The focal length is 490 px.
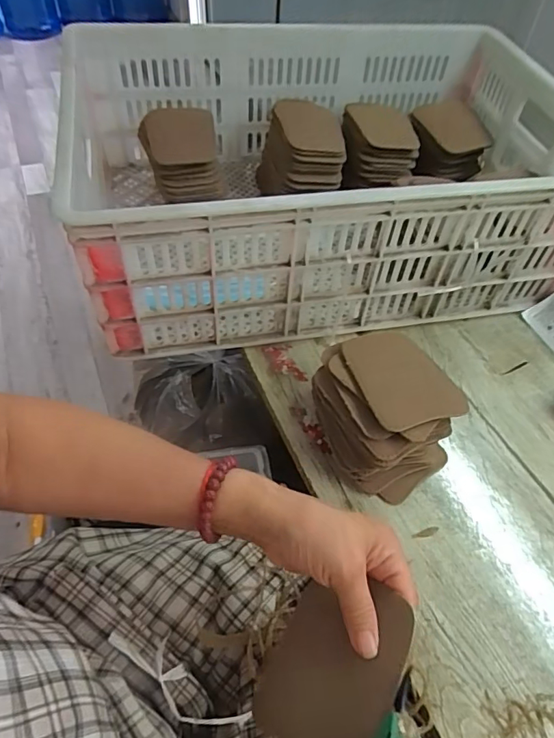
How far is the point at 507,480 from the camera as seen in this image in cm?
49.1

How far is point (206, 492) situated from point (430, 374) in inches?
9.69

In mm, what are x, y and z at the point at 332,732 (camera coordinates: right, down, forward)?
(34, 220, 284)

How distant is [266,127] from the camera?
0.820 m

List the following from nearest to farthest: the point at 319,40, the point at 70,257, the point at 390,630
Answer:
the point at 390,630, the point at 319,40, the point at 70,257

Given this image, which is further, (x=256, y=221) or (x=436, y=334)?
(x=436, y=334)

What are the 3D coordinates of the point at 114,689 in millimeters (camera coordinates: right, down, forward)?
(-107, 212, 314)

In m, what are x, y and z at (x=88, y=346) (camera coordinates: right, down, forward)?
(-0.480, -0.053, 1.279)

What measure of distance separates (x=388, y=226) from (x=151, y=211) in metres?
0.231

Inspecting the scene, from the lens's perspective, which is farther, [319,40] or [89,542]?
[319,40]

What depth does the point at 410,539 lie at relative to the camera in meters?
0.445

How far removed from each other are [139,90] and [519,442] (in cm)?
69.8

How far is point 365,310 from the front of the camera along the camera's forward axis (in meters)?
0.598

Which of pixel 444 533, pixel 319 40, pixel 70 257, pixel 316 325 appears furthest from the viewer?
pixel 70 257

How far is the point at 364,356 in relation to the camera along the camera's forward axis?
472 mm

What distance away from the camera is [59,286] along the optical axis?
1.544 metres

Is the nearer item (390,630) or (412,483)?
(390,630)

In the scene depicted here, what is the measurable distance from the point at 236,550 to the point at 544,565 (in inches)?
11.13

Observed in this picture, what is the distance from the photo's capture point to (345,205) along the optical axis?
0.468m

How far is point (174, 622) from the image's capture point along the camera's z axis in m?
0.415

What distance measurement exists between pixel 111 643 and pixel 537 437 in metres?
0.464

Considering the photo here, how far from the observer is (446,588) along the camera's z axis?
0.418 m

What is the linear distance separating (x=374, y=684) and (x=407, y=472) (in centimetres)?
22.0
